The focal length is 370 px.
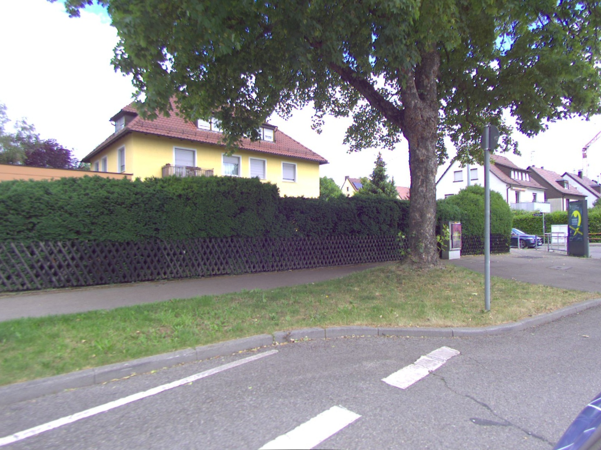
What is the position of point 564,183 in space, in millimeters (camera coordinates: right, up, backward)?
(38619, 5845, -54535)

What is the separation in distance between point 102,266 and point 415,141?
826 cm

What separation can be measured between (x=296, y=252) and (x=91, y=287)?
16.9 ft

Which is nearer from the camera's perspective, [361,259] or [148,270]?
[148,270]

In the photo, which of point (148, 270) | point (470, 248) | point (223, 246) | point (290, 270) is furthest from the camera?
point (470, 248)

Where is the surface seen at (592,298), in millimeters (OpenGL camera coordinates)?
(5596, -1352, -7162)

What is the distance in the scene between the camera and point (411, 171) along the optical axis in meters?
9.52

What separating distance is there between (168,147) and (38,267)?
16.1 meters

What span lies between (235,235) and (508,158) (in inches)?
2017

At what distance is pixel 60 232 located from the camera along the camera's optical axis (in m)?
7.29

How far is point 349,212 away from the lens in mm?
11965

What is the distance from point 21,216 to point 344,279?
645cm

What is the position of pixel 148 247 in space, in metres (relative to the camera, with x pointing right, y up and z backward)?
(-3.36, -0.47, -8.25)

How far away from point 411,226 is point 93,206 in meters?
7.23

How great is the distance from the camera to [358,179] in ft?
92.5

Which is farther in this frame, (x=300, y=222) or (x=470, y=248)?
(x=470, y=248)

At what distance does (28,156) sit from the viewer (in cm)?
2964

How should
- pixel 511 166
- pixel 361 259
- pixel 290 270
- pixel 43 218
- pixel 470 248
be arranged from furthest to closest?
pixel 511 166 → pixel 470 248 → pixel 361 259 → pixel 290 270 → pixel 43 218

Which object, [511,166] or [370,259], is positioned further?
[511,166]

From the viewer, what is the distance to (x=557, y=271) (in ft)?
36.4

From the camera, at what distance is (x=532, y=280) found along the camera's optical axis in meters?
9.20

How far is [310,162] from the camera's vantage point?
99.2ft

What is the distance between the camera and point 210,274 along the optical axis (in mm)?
9438
